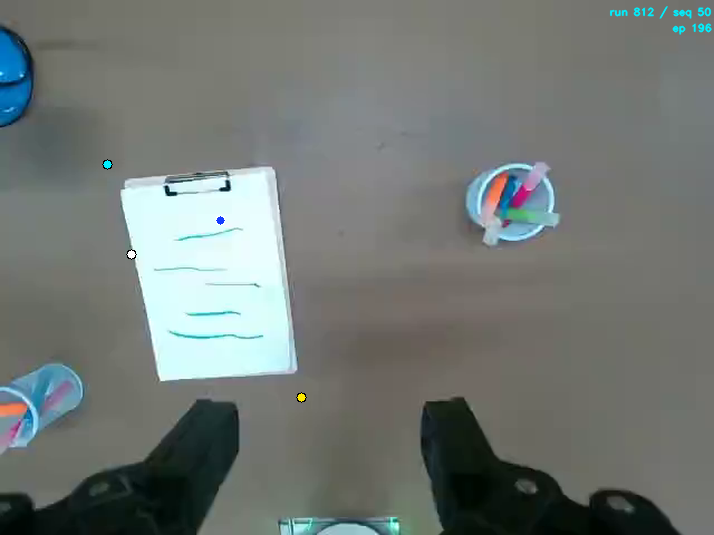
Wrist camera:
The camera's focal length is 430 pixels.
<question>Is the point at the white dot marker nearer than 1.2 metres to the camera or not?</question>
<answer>yes</answer>
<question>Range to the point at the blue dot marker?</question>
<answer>about 0.62 metres</answer>
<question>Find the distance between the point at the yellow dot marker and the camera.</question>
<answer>about 0.67 metres</answer>
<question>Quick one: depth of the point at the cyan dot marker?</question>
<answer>about 0.62 metres</answer>
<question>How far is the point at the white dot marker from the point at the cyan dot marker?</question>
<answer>about 0.13 metres</answer>
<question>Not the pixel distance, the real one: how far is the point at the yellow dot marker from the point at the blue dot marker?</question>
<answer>about 0.30 metres</answer>
